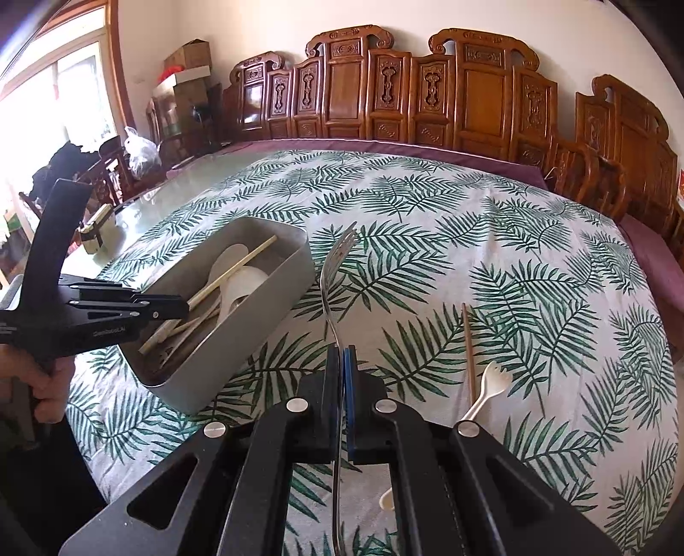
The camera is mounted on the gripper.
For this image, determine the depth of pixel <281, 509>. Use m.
It's roughly 0.044 m from the lens.

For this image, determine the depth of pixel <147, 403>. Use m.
It's roughly 0.183 m from the lens.

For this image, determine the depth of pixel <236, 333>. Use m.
It's roughly 0.196 m from the lens.

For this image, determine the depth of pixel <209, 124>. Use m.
It's roughly 1.430 m from the lens.

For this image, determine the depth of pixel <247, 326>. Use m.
It's roughly 0.205 m from the lens.

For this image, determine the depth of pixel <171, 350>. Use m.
It's roughly 0.225 m from the lens.

